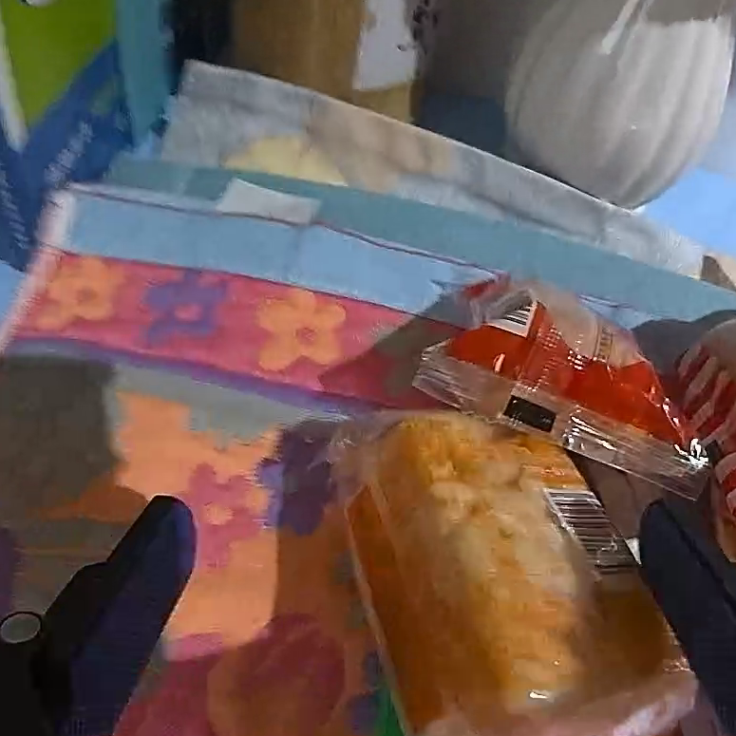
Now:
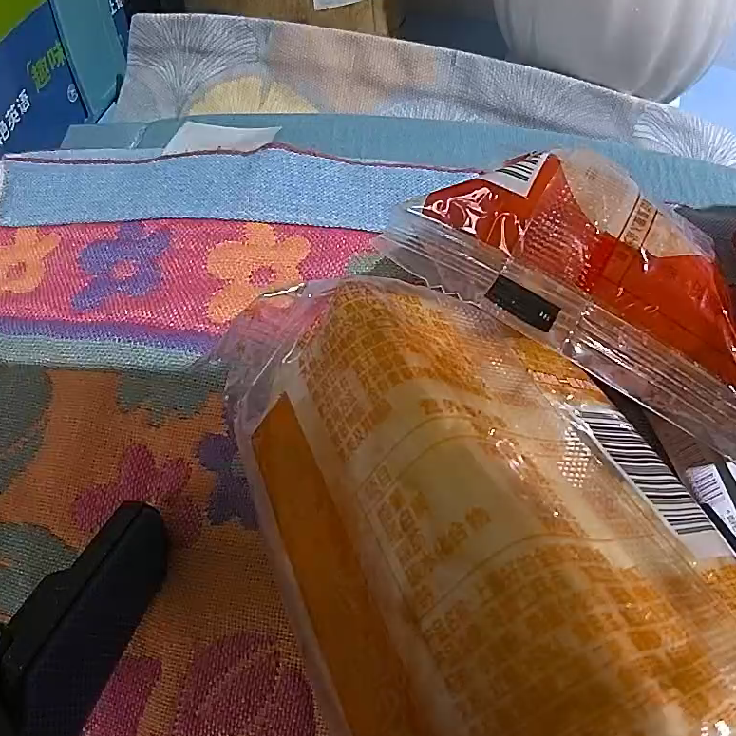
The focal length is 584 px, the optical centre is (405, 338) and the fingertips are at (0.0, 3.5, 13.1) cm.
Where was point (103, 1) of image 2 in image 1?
[158, 36]
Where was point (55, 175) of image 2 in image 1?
[120, 212]
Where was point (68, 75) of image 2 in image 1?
[120, 106]
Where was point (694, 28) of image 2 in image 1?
[674, 151]
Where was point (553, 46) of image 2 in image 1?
[552, 150]
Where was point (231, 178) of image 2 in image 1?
[280, 244]
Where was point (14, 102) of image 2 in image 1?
[79, 131]
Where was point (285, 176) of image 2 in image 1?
[327, 251]
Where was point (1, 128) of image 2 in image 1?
[65, 155]
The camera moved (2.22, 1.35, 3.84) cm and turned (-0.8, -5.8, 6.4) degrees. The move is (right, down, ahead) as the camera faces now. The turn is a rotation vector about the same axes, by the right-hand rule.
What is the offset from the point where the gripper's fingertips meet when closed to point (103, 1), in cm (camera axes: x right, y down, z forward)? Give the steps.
In image 1: (158, 36)
Lens distortion: too large to triangulate
Depth ≈ 18.4 cm
Right of the camera ≈ -12.2 cm
Down from the camera ≈ -13.6 cm
From the fingertips = (right, down, depth) − fingertips = (-12.2, -13.6, 18.4) − (0.0, 3.5, 13.1) = (-12.2, -17.1, 5.3) cm
Is that point where the fingertips would close? no
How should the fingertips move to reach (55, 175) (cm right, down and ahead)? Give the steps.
In image 1: (120, 212)
Lens distortion: too large to triangulate
Depth ≈ 14.4 cm
Right of the camera ≈ -10.2 cm
Down from the camera ≈ -4.8 cm
From the fingertips = (right, down, depth) − fingertips = (-10.2, -4.8, 14.4) − (0.0, 3.5, 13.1) = (-10.2, -8.3, 1.3) cm
Is that point where the fingertips would close? no
